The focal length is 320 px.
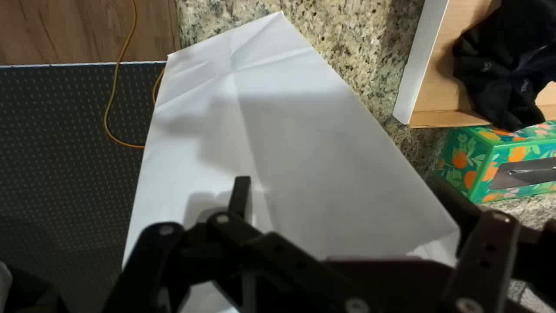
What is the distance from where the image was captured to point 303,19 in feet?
1.306

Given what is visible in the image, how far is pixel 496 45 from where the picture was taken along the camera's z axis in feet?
1.482

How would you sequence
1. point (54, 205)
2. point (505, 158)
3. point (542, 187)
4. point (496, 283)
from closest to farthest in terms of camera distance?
point (496, 283)
point (505, 158)
point (542, 187)
point (54, 205)

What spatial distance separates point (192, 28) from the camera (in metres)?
0.369

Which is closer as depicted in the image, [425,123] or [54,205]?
[425,123]

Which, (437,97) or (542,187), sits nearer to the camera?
(437,97)

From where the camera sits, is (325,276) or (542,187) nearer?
(325,276)

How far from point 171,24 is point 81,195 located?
870mm

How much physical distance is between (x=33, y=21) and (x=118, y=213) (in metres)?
0.862

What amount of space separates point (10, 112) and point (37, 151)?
6.76 inches

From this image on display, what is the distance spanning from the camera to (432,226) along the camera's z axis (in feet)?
0.452

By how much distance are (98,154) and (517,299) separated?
4.910 feet

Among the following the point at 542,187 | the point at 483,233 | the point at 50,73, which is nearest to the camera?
the point at 483,233

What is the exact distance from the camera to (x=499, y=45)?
451mm

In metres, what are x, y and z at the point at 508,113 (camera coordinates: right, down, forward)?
(0.372, -0.071, 0.518)

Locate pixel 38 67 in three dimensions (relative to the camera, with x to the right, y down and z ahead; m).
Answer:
(-0.852, -0.317, 1.122)

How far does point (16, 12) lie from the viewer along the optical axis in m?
1.004

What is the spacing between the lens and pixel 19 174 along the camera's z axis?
130.2 cm

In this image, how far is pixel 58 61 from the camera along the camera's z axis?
1.132 metres

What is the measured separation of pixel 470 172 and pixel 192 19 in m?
0.484

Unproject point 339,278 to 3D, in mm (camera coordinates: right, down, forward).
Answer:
(14, 29, 77)

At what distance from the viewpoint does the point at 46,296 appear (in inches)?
65.44
